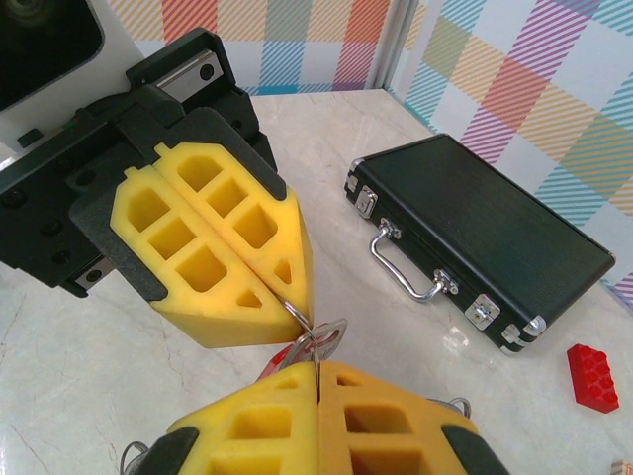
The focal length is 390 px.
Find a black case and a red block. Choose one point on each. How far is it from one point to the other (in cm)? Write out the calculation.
Black case: at (515, 264), depth: about 43.3 cm
Red block: at (594, 390), depth: about 39.6 cm
Gap across the image: about 14.1 cm
Depth gap = 43.3 - 39.6 = 3.7 cm
Straight-line distance = sqrt(gap across the image^2 + depth gap^2) = sqrt(14.1^2 + 3.7^2) = 14.6 cm
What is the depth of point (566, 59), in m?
0.554
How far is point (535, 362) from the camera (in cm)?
42.8
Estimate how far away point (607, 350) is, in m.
0.460
